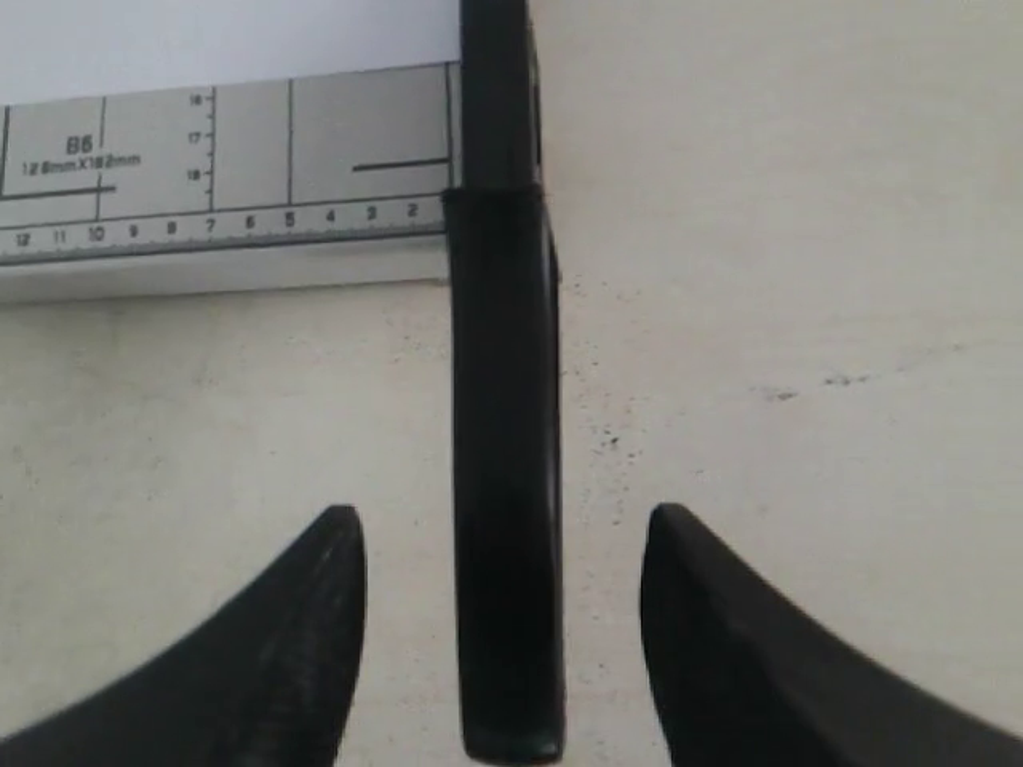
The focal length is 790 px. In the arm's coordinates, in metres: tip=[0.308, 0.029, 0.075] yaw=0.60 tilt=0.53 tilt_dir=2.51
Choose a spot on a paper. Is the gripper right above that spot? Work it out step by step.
Paper: pixel (66, 48)
Going straight down, the gripper lands at: (514, 554)
Gap right in the image ≈ -0.128 m
Gap up in the image ≈ 0.121 m
Image right, in the arm's axes = (cos(yaw), sin(yaw)) = (cos(0.60), sin(0.60)) = (0.825, 0.565)
Image up, in the arm's axes = (-sin(yaw), cos(yaw)) = (-0.565, 0.825)
Move = gap right × image right + gap up × image up = -0.128 × (0.825, 0.565) + 0.121 × (-0.565, 0.825) = (-0.174, 0.028) m
New position = tip + move = (0.308, 0.029) + (-0.174, 0.028) = (0.134, 0.057) m
Length of the move = √((-0.174)² + 0.028²) = 0.176 m
Lined up (within 0.02 m)? 0.176 ≥ 0.02, so no
